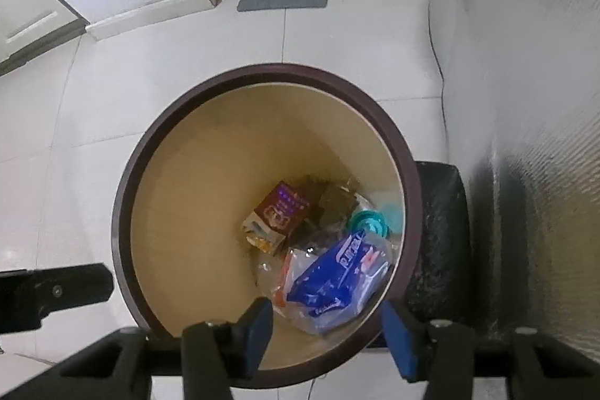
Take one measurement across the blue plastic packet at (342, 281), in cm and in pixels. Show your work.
True size: about 13.6 cm
Opposite edges: (297, 326), (385, 240)
Size in pixels = sqrt((385 - 297)^2 + (326 - 240)^2) = 123 px
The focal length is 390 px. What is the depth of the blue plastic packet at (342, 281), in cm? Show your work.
Depth = focal length * true size / size in pixels = 390 * 13.6 / 123 = 43.1 cm
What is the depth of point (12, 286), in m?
0.108
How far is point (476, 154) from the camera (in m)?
0.458
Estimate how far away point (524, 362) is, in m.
0.072
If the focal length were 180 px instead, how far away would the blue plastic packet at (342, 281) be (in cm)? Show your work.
Depth = focal length * true size / size in pixels = 180 * 13.6 / 123 = 19.9 cm
